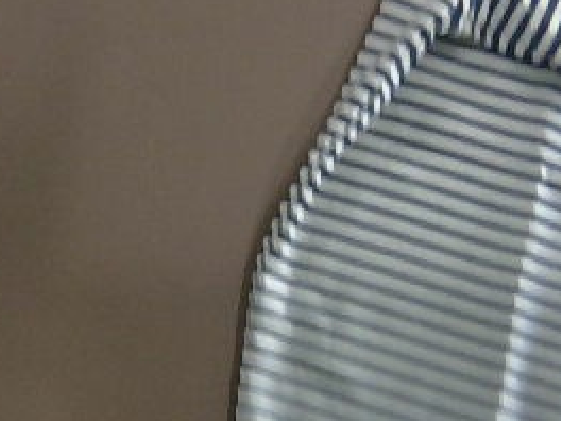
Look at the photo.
I'd like the distance from the camera to the shirt at column 555, row 354. Measure in mm.
336 mm
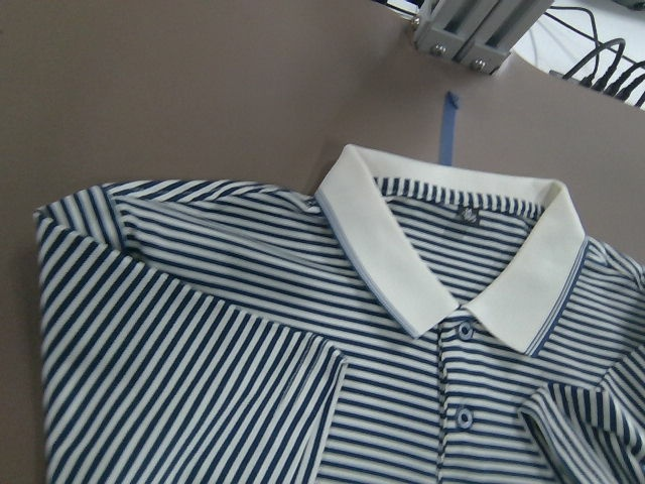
I'd like the distance from the camera to the buttons at column 463, row 331. Measure in mm.
272 mm
